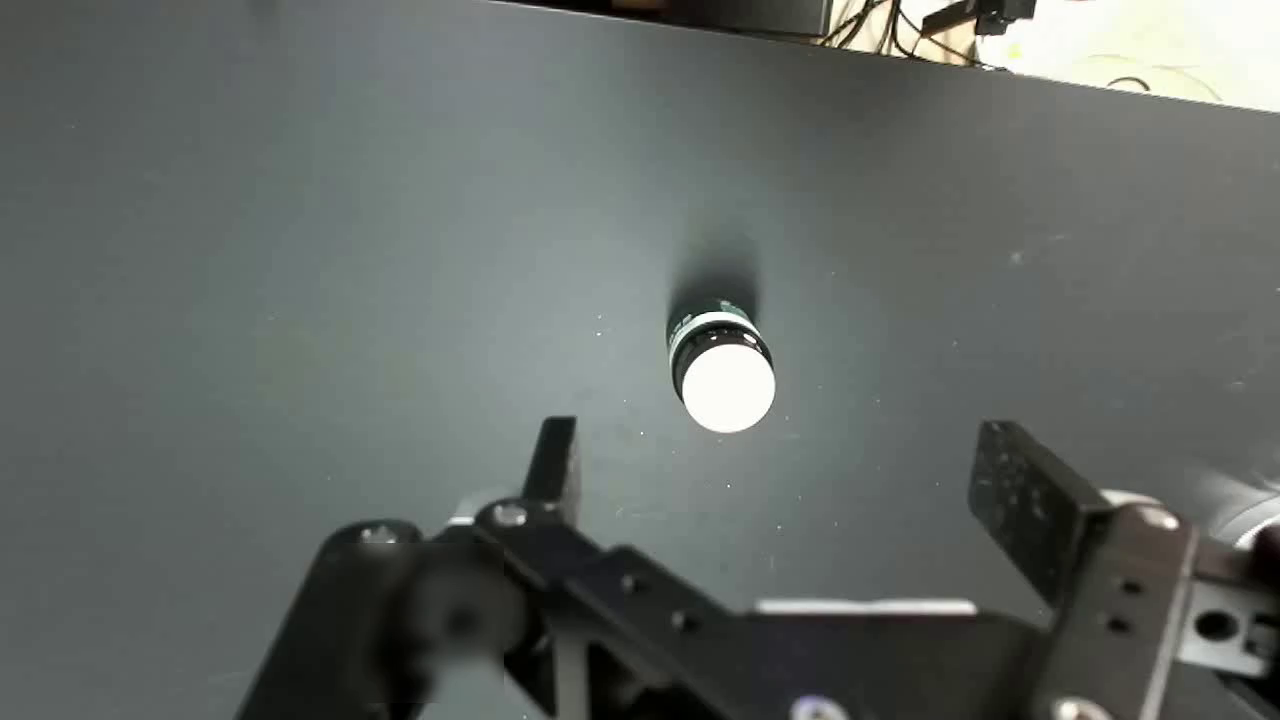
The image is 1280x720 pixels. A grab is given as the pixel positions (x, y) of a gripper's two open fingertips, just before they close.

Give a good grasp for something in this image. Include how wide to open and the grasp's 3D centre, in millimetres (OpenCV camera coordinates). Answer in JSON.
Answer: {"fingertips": [[666, 392], [784, 345]], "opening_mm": 79, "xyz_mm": [50, 3, 456]}

